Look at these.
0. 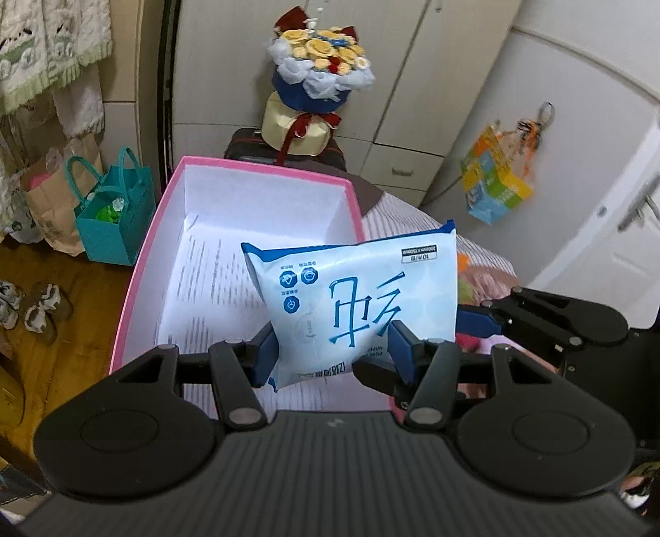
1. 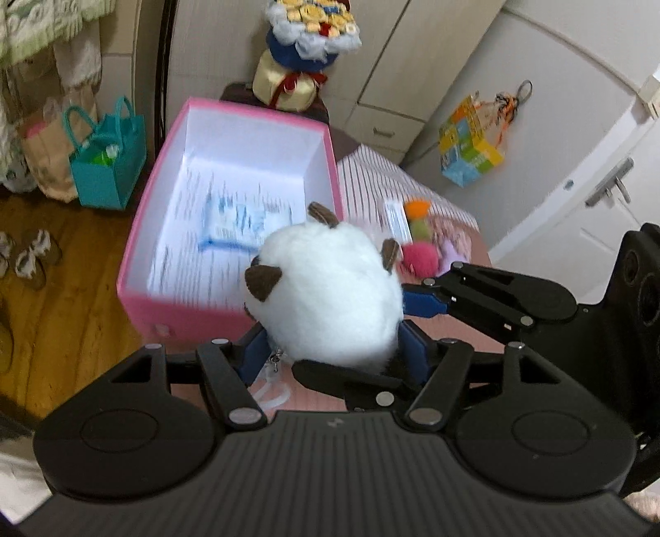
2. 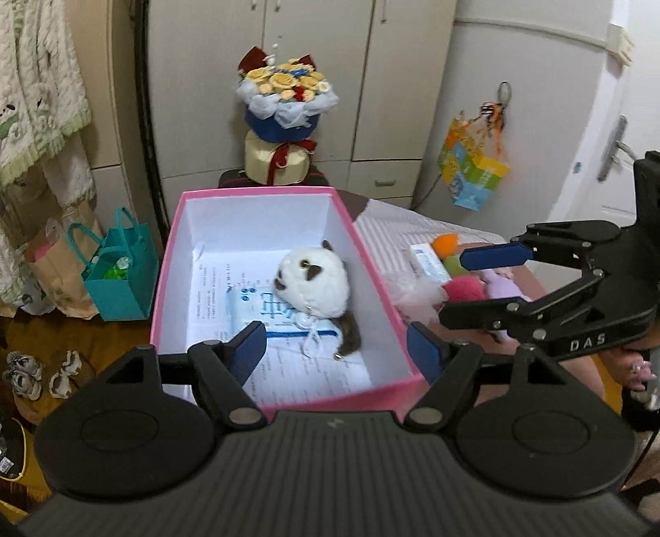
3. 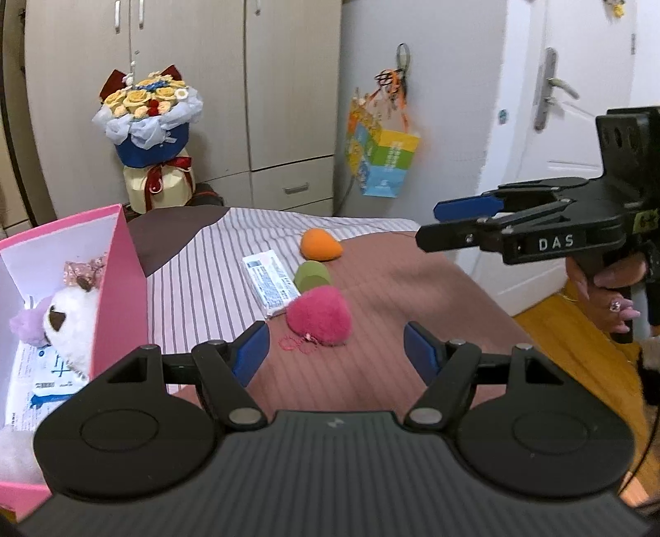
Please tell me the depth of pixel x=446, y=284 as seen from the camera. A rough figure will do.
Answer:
roughly 38 centimeters
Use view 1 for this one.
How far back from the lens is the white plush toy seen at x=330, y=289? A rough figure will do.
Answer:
roughly 12 centimeters
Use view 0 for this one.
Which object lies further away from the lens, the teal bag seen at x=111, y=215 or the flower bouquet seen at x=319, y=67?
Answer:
the teal bag
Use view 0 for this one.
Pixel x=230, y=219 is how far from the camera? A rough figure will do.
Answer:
roughly 39 centimeters
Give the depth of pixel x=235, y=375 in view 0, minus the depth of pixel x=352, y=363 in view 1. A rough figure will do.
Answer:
-4 centimeters
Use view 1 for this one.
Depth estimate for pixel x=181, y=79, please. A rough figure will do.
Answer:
roughly 82 centimeters
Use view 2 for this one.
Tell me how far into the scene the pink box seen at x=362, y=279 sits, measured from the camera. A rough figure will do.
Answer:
roughly 32 centimeters
